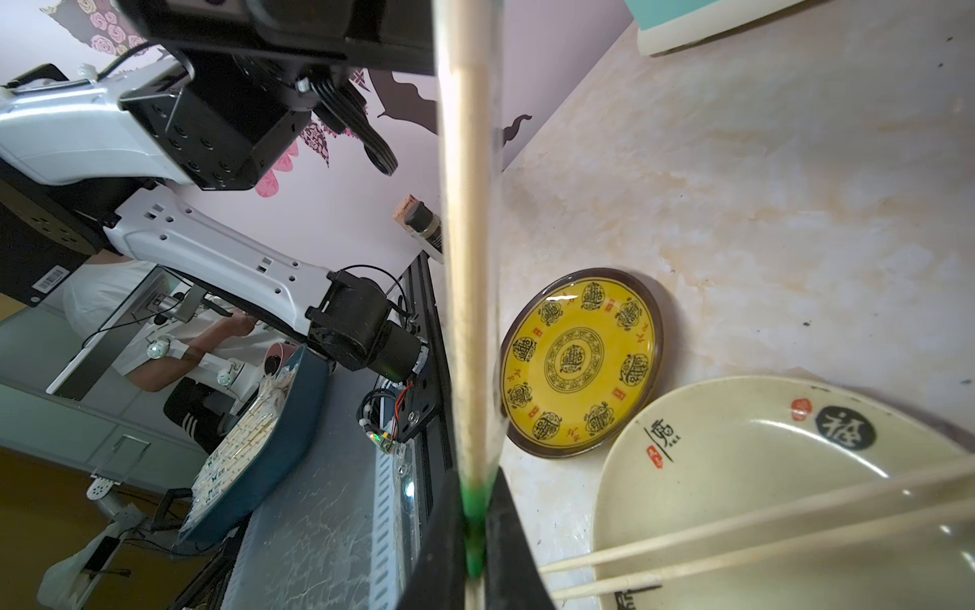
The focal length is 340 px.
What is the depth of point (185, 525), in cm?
60.7
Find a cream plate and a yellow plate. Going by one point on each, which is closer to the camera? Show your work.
Cream plate: pixel (736, 446), depth: about 17.2 cm
Yellow plate: pixel (584, 341), depth: about 28.1 cm
Compare the depths: 17.2 < 28.1
Closer to the camera: cream plate
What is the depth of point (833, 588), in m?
0.130
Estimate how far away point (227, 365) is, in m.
1.127
